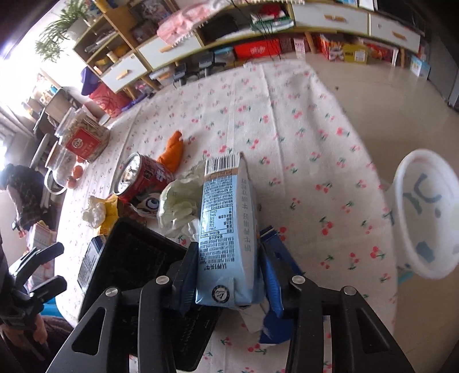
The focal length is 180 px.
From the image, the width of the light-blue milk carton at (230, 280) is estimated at 4 centimeters.
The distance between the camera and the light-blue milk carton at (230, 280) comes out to 9 centimeters.
